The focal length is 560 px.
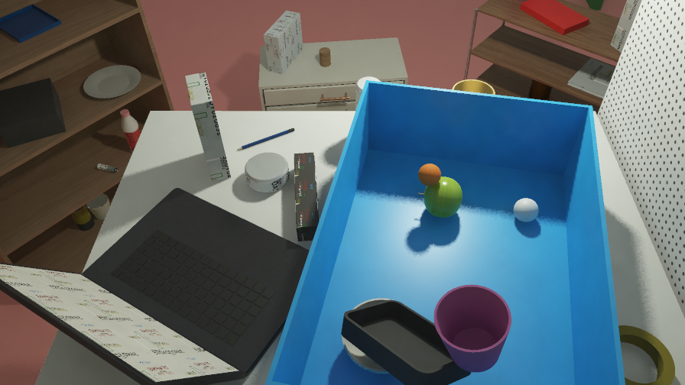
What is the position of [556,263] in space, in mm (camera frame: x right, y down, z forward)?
(362, 121, 951)

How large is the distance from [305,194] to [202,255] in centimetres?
21.1

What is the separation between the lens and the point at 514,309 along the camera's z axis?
893 mm

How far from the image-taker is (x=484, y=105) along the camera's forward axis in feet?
3.328

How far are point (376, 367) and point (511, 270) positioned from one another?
0.294 meters

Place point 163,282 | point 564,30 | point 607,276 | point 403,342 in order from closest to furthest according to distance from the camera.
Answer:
1. point 607,276
2. point 403,342
3. point 163,282
4. point 564,30

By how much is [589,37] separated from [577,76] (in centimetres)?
14.6

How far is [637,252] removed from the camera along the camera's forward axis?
966mm

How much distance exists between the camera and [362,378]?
2.694ft

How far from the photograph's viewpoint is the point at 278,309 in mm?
893

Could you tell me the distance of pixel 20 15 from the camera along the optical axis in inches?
67.89

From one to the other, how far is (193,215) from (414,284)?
424 mm

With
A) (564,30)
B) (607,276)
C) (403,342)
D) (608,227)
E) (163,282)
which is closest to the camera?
(607,276)

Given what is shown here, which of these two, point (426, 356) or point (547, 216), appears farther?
point (547, 216)

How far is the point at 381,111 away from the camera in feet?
3.535

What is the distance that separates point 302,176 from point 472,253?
34.1 cm

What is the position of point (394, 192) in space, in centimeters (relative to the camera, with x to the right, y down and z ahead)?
(9.9, 0.1, 107.2)

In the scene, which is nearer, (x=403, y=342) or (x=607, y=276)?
(x=607, y=276)

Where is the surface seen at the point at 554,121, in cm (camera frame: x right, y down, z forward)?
(38.0, -12.8, 100.6)

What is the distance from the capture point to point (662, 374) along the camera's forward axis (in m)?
0.792

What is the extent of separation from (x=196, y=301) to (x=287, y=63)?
146.4 centimetres

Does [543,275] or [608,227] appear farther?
[608,227]

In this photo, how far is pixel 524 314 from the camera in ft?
2.909
